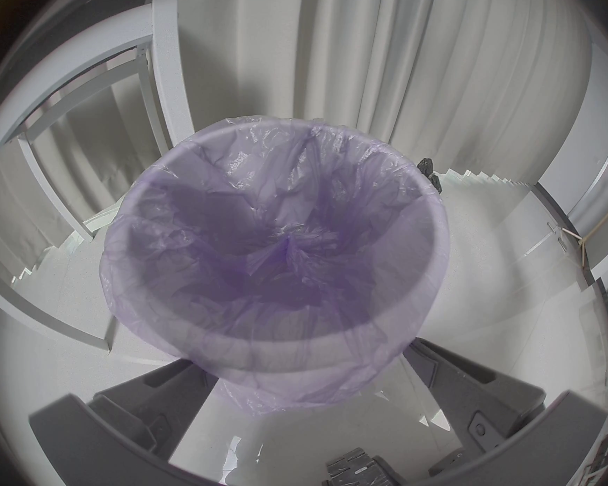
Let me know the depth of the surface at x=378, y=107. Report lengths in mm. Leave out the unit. 370
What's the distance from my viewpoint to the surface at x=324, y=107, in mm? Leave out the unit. 372
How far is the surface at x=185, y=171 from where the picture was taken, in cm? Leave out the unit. 14.0
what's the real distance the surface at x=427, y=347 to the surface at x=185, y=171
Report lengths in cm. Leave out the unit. 21.3
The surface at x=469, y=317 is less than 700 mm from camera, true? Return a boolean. True
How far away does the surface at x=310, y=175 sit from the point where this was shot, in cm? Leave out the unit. 21.0
